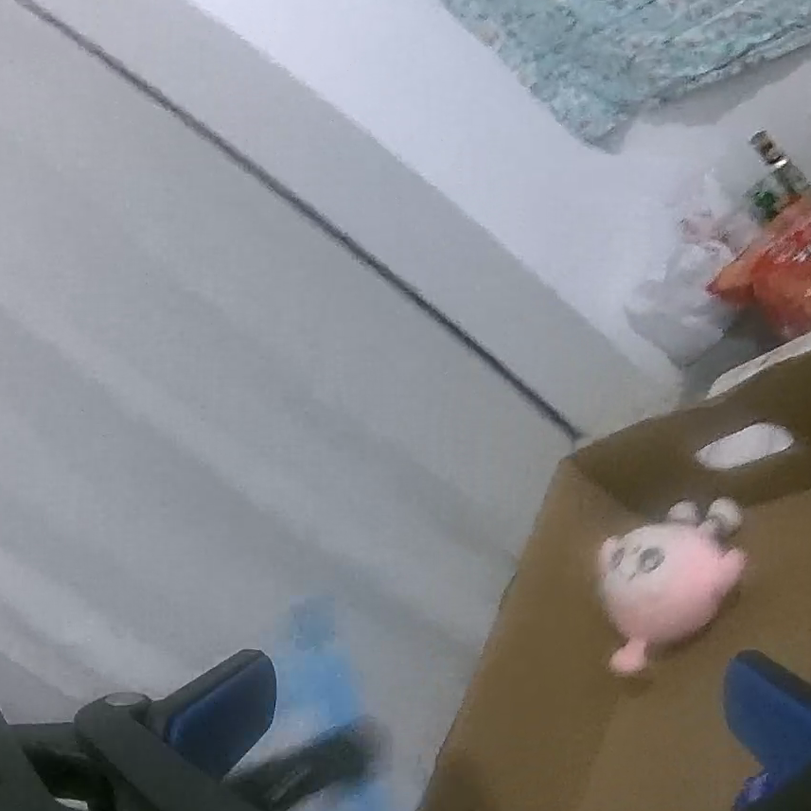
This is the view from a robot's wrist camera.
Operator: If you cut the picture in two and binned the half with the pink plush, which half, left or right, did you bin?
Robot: Right.
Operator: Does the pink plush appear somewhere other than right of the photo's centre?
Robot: No.
